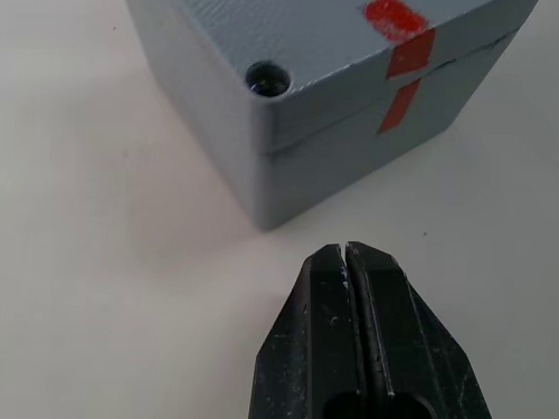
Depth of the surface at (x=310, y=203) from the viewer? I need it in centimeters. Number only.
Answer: 12.4
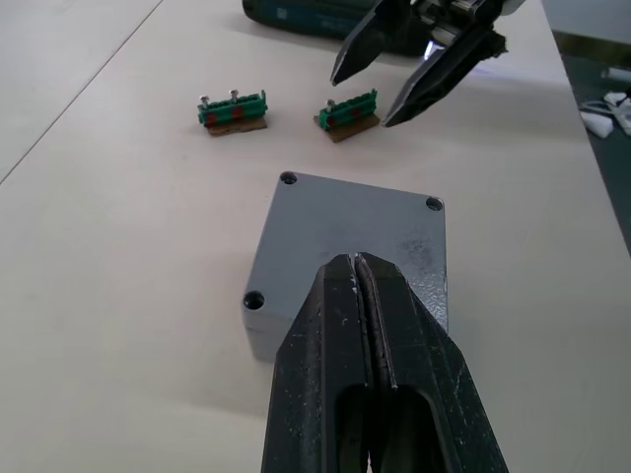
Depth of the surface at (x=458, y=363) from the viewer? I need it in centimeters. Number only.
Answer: 6.2
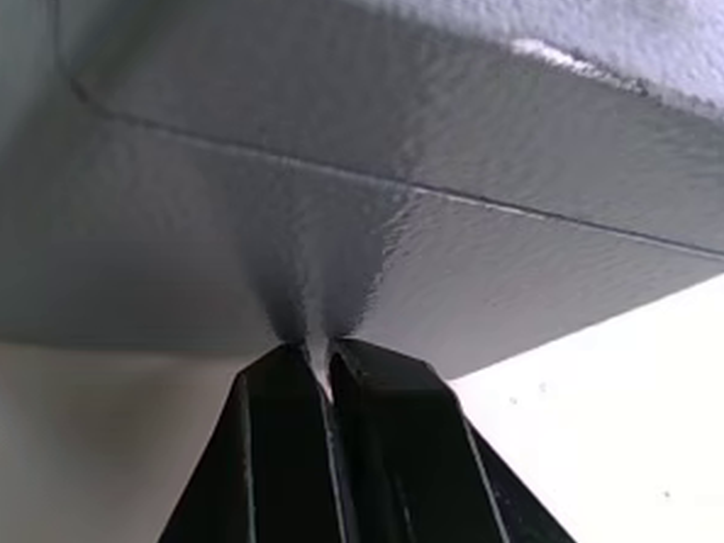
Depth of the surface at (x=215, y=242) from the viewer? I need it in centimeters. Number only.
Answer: 7.5
